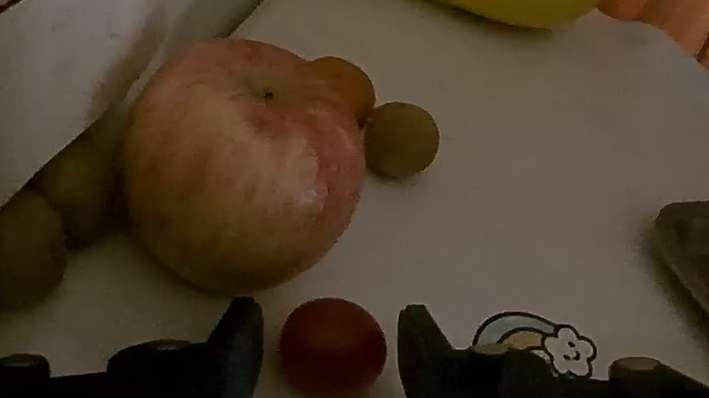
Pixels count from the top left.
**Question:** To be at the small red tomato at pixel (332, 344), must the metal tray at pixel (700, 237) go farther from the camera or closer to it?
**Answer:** closer

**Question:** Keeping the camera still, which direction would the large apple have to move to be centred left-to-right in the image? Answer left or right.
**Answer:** right

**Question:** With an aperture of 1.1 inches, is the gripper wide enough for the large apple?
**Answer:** No

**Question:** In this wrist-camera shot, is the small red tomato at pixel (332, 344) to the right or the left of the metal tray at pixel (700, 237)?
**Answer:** left

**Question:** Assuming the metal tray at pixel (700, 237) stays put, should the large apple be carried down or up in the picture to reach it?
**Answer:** down

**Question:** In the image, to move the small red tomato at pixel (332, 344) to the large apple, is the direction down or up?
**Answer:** up

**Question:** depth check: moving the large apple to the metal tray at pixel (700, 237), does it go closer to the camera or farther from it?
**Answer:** farther

